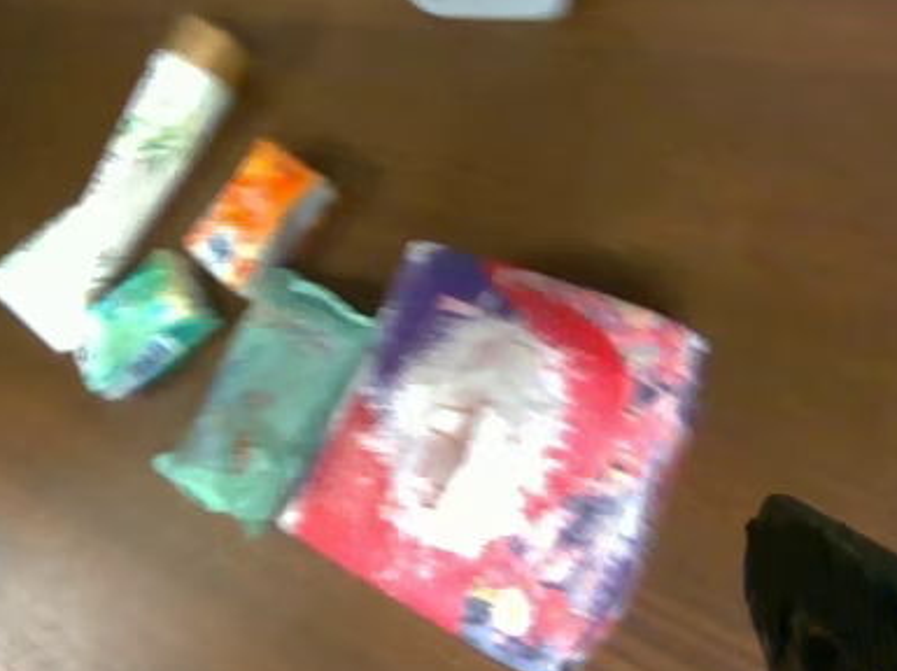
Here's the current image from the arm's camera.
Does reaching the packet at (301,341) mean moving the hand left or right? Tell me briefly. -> Looks like left.
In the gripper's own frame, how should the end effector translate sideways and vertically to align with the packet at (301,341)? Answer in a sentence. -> Move the gripper 2.6 cm to the left and 10.7 cm down.
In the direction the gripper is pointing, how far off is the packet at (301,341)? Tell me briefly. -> Roughly 23.0 cm.
